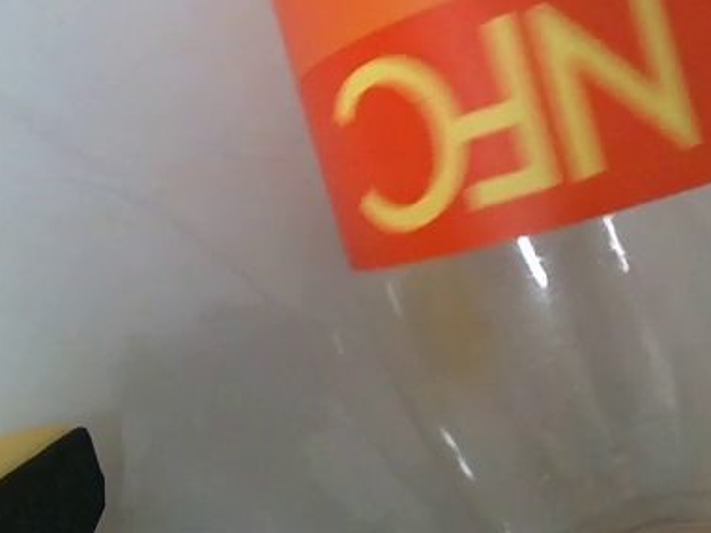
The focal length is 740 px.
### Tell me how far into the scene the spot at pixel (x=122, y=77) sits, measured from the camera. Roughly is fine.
12cm

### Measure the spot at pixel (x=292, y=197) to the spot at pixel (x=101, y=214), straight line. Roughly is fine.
3cm

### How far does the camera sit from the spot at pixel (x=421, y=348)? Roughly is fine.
11cm

